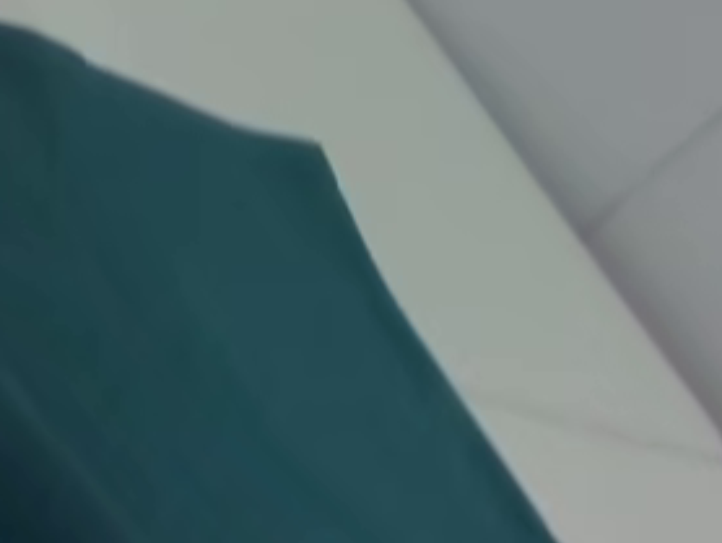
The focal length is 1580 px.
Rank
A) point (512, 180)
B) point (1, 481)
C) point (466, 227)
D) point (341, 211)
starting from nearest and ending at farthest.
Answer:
1. point (1, 481)
2. point (341, 211)
3. point (466, 227)
4. point (512, 180)

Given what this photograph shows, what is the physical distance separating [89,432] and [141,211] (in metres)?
0.138

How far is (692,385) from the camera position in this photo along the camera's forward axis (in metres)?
0.997

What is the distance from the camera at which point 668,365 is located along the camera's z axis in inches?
37.66

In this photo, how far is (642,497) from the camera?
75.9 cm

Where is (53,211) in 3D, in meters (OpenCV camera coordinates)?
(-0.101, -0.020, 0.515)

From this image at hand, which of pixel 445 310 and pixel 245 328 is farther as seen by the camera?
pixel 445 310

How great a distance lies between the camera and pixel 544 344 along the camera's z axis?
2.665ft

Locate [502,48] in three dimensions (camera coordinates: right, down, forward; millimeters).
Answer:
(98, -156, 1110)

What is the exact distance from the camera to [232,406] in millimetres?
514

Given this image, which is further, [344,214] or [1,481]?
[344,214]

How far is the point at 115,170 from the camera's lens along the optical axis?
0.570 metres

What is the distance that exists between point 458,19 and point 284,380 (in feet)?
2.048

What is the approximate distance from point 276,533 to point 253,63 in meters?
0.354

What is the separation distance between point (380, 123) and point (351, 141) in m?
0.066

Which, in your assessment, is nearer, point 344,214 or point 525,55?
point 344,214

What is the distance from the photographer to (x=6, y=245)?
18.88 inches

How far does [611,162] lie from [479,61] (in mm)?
129

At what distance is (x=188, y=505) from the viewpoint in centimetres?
45.6

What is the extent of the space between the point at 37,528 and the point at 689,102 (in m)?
0.726

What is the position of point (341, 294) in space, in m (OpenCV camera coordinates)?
(-0.008, 0.010, 0.648)

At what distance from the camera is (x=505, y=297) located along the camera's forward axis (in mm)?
824

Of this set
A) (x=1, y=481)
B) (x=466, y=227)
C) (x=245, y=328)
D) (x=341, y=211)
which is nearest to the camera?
(x=1, y=481)
